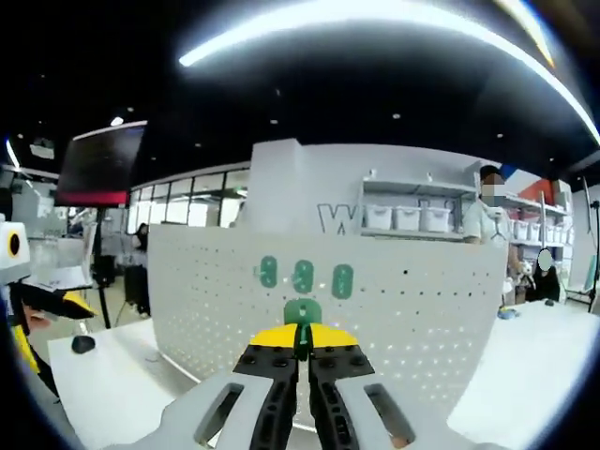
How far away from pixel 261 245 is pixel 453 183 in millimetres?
3019

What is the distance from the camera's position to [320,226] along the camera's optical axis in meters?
2.827

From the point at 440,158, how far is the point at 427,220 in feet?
4.275

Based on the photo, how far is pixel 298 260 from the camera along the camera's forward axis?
0.262m

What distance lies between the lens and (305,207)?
114.56 inches

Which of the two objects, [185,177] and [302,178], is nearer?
[302,178]

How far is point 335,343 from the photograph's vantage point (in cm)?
8.2

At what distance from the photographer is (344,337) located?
88mm

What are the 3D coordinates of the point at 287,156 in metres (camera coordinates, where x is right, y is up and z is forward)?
(-0.243, 1.145, 2.822)

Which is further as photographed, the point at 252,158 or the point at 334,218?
the point at 252,158

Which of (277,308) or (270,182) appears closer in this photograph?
(277,308)

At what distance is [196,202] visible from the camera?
408.0cm

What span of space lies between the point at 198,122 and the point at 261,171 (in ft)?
4.401

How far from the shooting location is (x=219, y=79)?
164.3 cm

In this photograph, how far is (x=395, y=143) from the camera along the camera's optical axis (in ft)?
8.280

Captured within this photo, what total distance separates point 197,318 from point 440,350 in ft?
1.375

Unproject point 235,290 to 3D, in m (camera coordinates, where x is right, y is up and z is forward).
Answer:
(-0.107, -0.091, 0.293)
